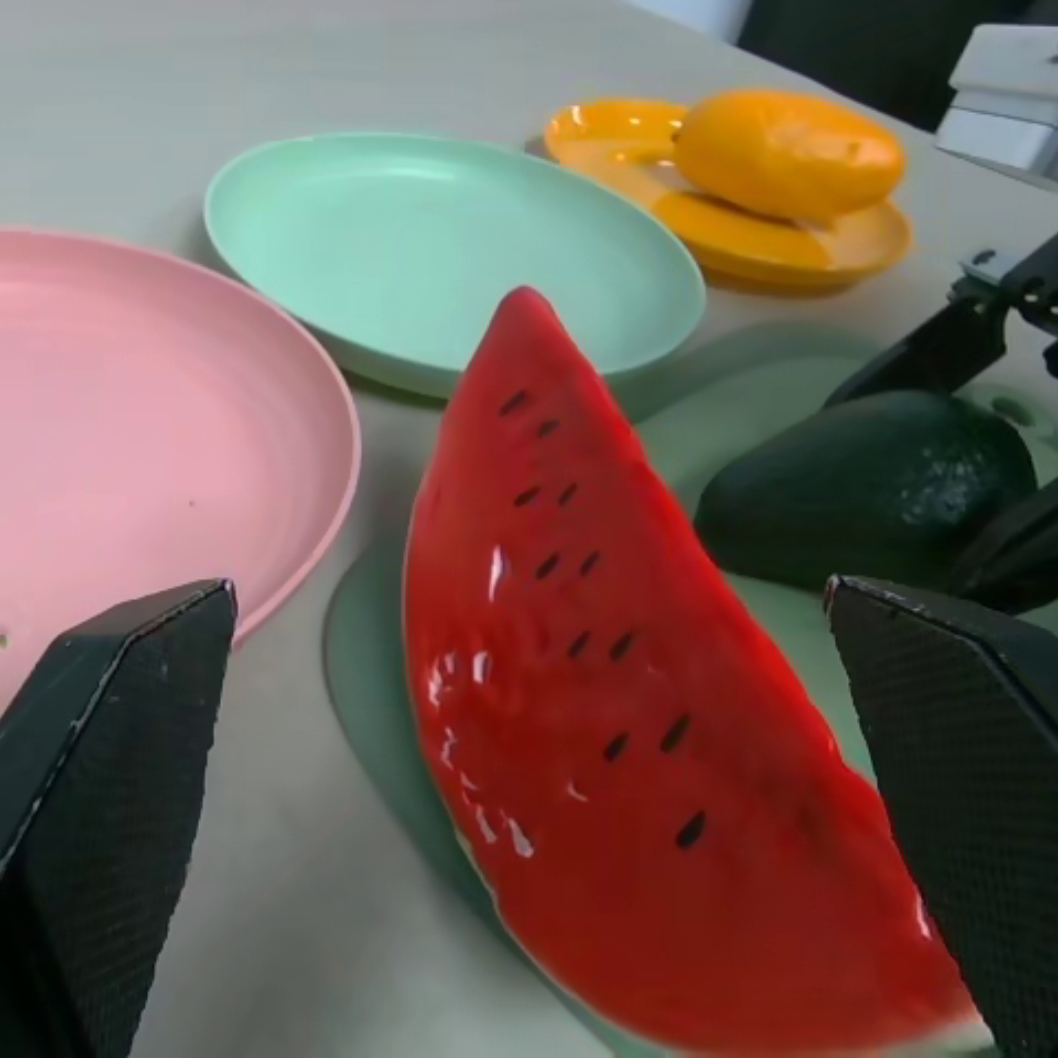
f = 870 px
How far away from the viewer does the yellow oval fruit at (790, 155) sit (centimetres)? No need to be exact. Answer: 41 cm
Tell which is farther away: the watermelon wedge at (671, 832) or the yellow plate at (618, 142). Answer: The yellow plate
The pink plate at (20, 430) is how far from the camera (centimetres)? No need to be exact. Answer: 24 cm
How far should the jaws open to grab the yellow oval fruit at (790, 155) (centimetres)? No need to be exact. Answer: 6 cm
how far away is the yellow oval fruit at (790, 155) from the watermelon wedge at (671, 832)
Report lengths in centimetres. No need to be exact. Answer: 38 cm
